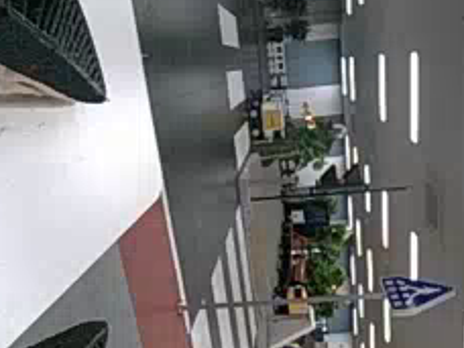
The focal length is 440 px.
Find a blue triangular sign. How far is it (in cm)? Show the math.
Pixel: (414, 296)
Edge pixels: (387, 296), (452, 296)
Span in the image = 452 - 387 = 65 px
True span ≈ 45.1 cm
Depth = focal length * true span / span in the image = 440 * 45.1 / 65 = 305.3 cm
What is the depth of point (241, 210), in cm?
677.1
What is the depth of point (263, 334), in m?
7.59
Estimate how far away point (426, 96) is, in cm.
583.4
